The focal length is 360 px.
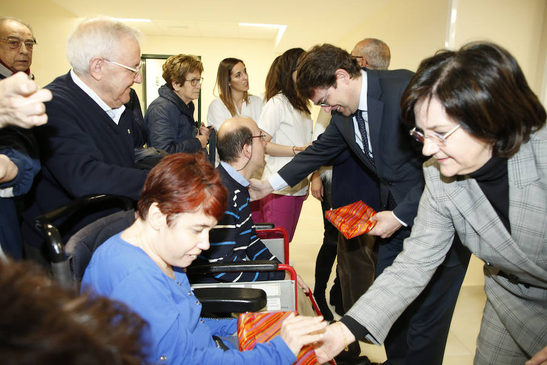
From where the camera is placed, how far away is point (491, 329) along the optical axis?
48.1 inches

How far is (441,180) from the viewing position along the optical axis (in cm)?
117

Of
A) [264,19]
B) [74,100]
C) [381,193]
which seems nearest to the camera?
[74,100]

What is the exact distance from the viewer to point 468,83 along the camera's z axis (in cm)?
91

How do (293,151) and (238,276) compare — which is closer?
(238,276)

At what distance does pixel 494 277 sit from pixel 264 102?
2.12 metres

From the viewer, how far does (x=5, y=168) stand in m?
1.04

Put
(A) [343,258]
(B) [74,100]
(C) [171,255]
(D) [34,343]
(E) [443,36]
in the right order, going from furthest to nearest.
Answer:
(E) [443,36]
(A) [343,258]
(B) [74,100]
(C) [171,255]
(D) [34,343]

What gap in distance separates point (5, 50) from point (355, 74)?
231cm

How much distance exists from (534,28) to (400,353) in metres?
2.88

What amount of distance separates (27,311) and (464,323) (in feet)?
8.90

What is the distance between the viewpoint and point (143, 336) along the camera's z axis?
49cm

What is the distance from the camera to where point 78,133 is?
1.34m

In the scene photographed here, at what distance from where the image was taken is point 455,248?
5.20 ft

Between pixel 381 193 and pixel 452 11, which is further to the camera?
pixel 452 11

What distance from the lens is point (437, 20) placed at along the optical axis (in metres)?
3.71

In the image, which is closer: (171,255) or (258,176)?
(171,255)

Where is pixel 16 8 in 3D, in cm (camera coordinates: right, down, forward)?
(-346, -234, 479)

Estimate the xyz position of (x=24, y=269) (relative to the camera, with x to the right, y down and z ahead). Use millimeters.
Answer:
(-297, 104, 423)

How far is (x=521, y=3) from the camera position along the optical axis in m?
2.92

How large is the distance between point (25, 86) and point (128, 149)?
734mm

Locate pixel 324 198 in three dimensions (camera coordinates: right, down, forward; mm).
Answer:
(389, 119, 2727)

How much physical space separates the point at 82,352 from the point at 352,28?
7.43 meters
